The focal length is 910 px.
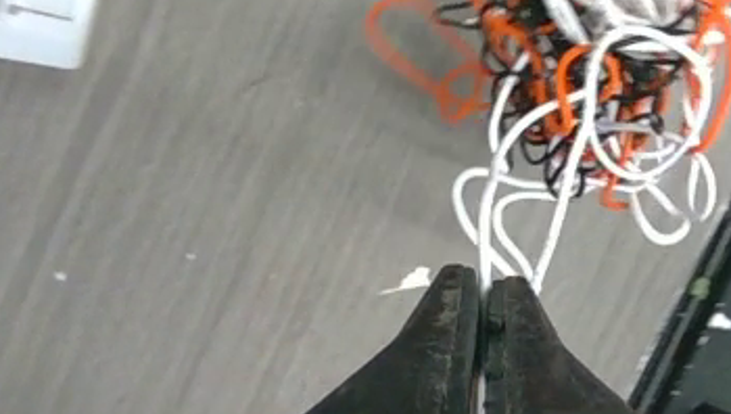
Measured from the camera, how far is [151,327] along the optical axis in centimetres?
34.5

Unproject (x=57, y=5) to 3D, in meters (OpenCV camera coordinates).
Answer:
(-0.092, -0.061, 0.286)

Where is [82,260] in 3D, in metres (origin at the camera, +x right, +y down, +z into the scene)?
(-0.099, 0.019, 0.339)

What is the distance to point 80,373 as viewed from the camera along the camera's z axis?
1.140 ft

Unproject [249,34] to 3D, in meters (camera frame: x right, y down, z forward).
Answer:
(-0.040, -0.061, 0.326)

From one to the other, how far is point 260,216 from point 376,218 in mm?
42

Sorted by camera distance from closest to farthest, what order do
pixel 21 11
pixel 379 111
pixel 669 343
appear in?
pixel 21 11 < pixel 379 111 < pixel 669 343

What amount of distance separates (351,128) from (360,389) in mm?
244

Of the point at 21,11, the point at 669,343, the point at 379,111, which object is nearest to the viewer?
the point at 21,11

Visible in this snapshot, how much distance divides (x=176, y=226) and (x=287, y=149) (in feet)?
0.159

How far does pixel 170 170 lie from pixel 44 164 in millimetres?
42

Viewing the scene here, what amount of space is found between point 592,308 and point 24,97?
0.221 metres

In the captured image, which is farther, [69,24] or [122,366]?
[122,366]

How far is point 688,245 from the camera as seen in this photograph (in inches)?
13.65

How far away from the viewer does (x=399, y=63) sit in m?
0.329

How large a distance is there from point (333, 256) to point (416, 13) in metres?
0.095

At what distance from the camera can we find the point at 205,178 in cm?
33.5

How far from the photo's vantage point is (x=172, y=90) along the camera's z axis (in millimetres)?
329

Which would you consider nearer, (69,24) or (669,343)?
(69,24)

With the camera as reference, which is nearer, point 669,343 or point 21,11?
point 21,11

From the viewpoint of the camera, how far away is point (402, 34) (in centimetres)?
32.7

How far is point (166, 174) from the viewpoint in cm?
33.4

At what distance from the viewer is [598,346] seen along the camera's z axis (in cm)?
35.3
